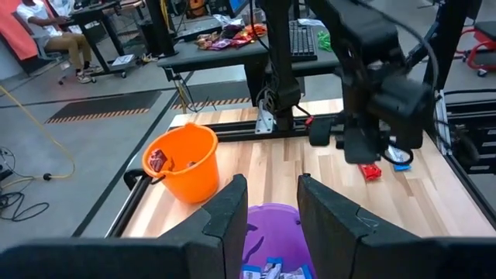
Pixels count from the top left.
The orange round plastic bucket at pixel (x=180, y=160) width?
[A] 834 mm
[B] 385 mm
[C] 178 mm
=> C
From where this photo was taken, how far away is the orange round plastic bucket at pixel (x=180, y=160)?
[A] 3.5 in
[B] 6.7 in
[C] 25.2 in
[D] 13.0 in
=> C
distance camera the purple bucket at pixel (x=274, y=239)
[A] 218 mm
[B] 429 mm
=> B
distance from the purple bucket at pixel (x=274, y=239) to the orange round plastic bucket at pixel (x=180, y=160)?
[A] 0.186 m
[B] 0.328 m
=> B
